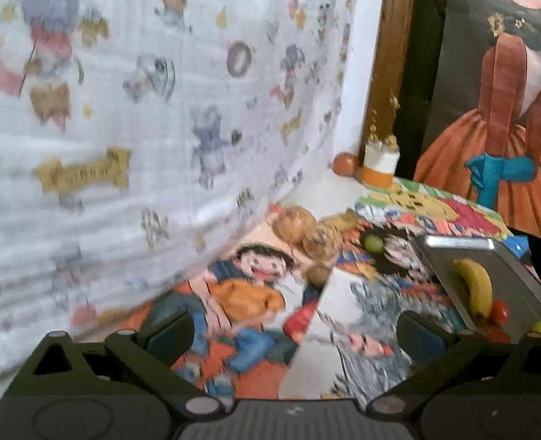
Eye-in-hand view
- Now determine: the point at (329, 293) or the point at (435, 8), which is farther from the camera?
- The point at (435, 8).
- For this photo, is the point at (427, 141) or the point at (325, 432) closer to the camera?
- The point at (325, 432).
- Would the point at (454, 113) be more than 1.4m from the camera in this shot? Reply YES or NO.
- NO.
- Camera-to-point at (230, 197) range in metres?
- 0.324m.
- What is the distance between the point at (435, 8) and the point at (325, 432), measured point to point in metres?
- 1.102m.
